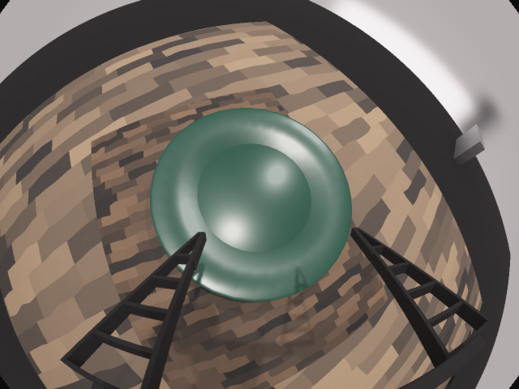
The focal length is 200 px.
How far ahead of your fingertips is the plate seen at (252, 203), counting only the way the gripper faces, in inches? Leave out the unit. 4.2
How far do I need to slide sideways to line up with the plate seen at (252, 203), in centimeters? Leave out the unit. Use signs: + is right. -1.8
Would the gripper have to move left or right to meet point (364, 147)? right
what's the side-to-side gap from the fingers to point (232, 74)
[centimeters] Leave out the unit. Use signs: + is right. -5.5
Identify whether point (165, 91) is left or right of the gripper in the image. left
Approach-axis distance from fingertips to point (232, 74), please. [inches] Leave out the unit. 10.4
